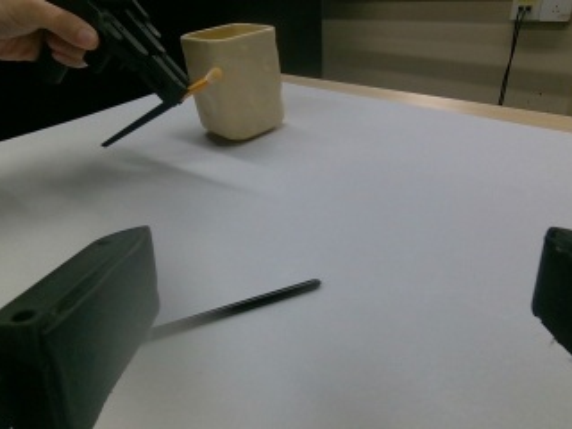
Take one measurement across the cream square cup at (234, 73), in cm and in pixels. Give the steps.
Physical size ≈ 13.9 cm
Endpoints: (225, 25), (248, 139)
Size in the image = √((248 - 225)² + (139 - 25)²) = 116 px
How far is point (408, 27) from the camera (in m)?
1.519
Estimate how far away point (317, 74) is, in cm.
149.7
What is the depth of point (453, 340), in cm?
20.1
